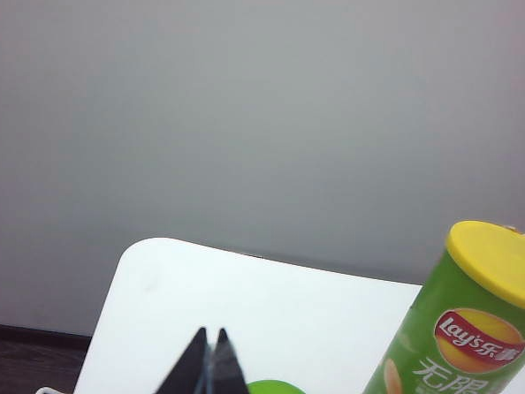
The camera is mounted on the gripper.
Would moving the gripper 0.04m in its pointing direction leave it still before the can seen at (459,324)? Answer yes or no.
Yes.

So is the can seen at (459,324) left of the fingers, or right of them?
Right.

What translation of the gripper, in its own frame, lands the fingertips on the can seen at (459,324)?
Right by 0.124m / down by 0.098m / forward by 0.094m.

